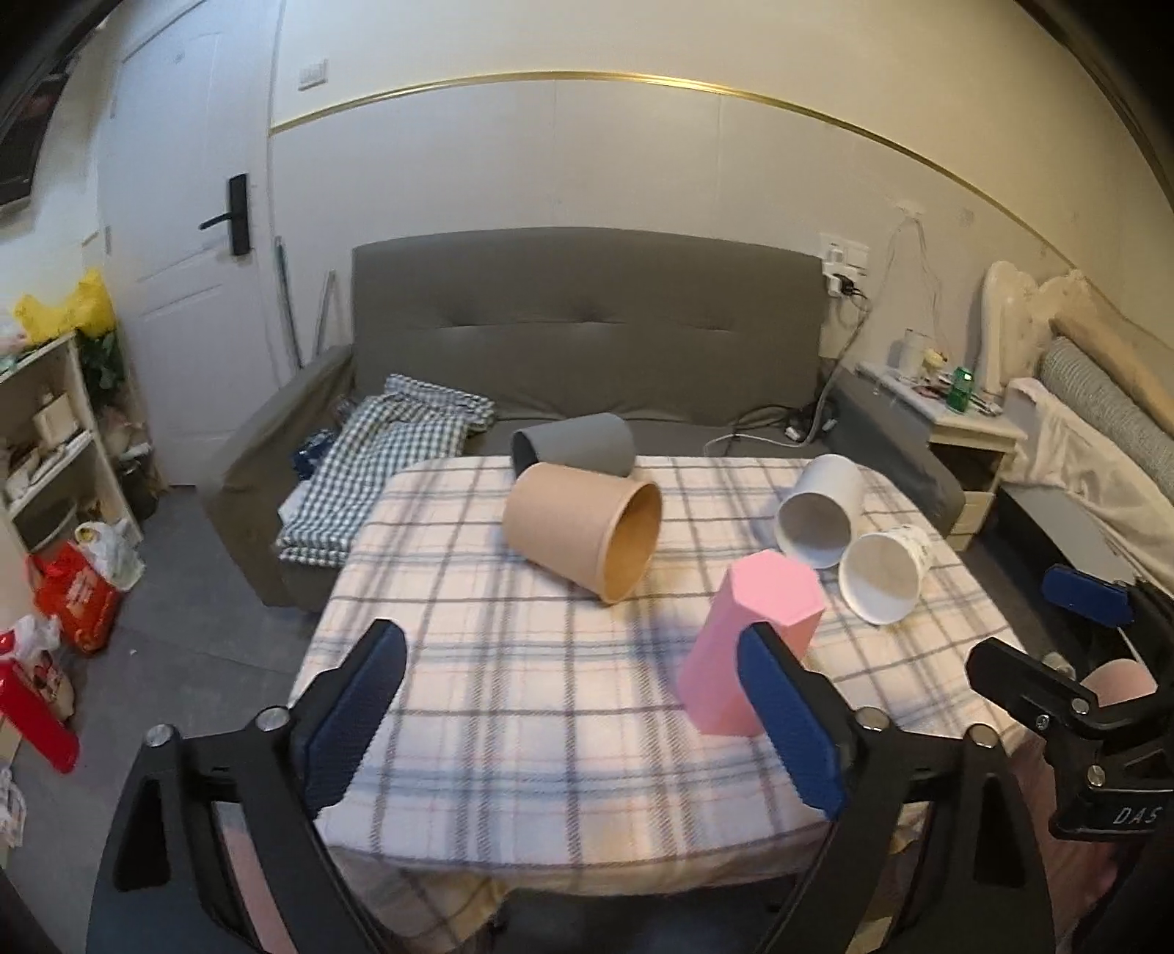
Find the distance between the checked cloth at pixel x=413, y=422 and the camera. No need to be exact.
About 883 mm from the camera.
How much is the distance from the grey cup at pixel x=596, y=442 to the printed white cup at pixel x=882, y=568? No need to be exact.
About 267 mm, straight-line.
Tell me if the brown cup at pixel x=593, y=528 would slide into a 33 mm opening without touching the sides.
no
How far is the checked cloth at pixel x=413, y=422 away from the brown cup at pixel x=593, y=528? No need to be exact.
Straight line: 718 mm.
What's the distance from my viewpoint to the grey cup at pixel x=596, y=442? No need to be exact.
Close to 396 mm.
